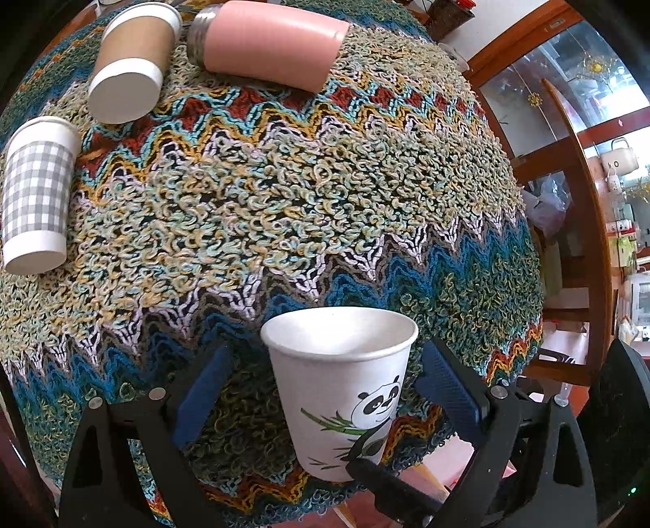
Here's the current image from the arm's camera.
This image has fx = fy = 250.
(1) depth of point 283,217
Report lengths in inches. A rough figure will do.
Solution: Roughly 6in.
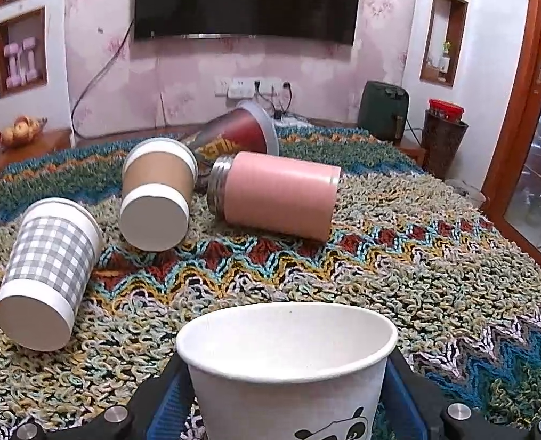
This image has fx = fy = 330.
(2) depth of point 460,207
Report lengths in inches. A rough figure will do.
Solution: Roughly 14in.
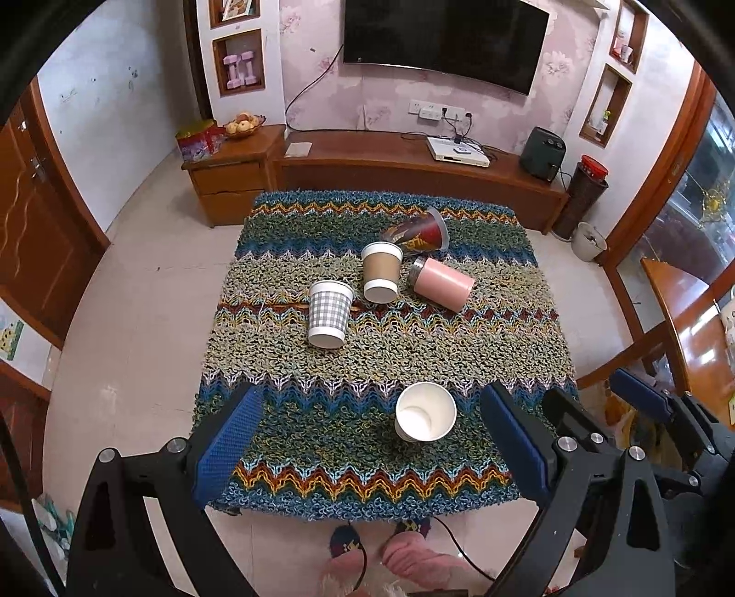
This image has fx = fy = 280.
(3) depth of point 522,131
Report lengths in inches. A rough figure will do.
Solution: Roughly 54in.
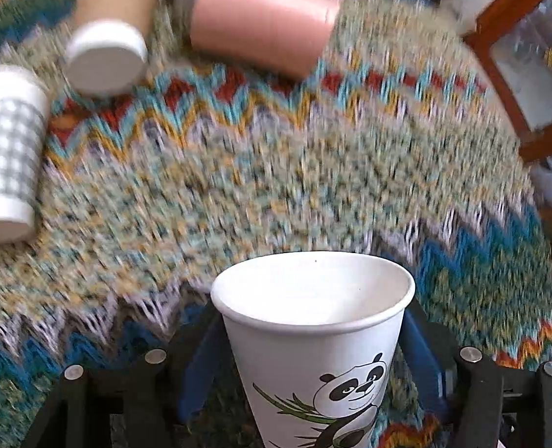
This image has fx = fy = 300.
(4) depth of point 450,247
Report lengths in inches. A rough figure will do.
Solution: Roughly 8in.
